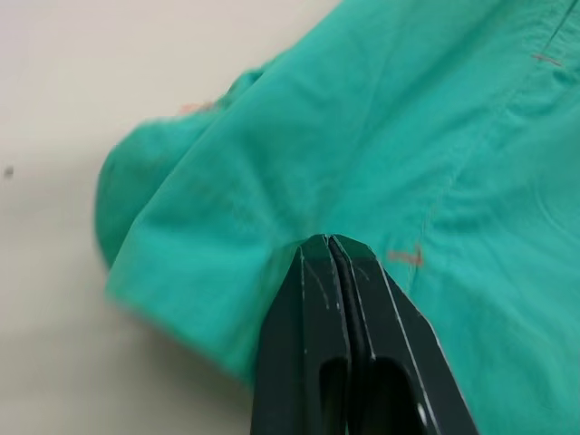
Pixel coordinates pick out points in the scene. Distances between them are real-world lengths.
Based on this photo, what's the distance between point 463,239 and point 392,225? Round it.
1in.
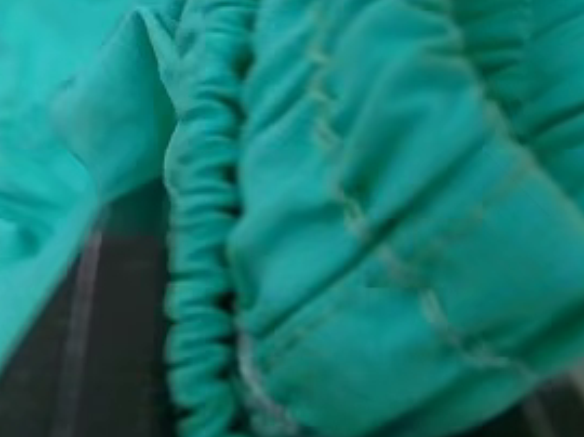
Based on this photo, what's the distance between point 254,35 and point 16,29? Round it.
7in.
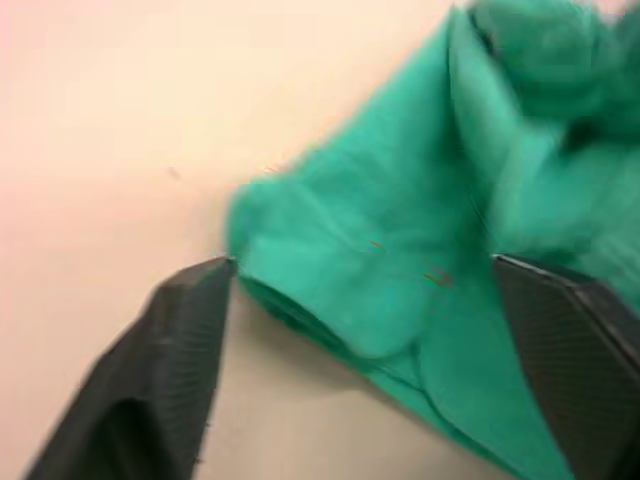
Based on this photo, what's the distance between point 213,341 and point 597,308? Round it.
3in.
